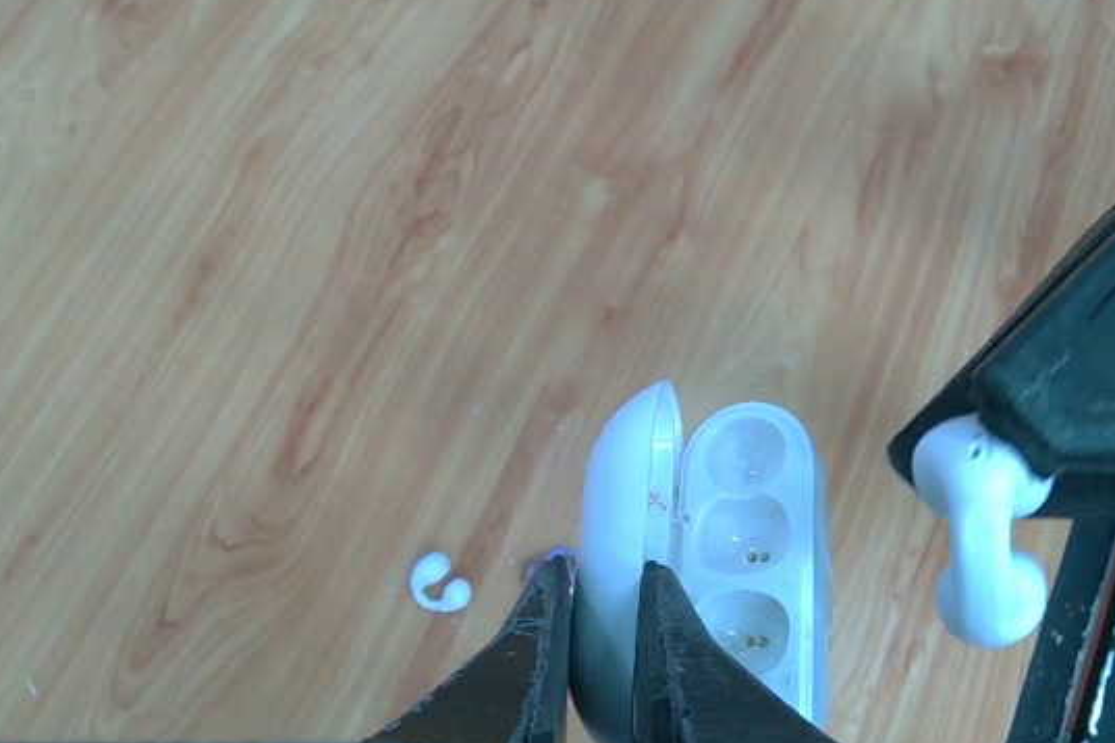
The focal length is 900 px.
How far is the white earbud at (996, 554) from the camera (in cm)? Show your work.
Physical size: about 2.7 cm
Edges: (970, 415), (1013, 641)
Size in the image = sqrt((1013 - 970)^2 + (641 - 415)^2) = 230 px
Depth = focal length * physical size / size in the image = 900 * 2.7 / 230 = 10.6 cm
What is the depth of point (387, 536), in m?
0.409
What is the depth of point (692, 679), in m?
0.095
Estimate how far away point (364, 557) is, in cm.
40.5
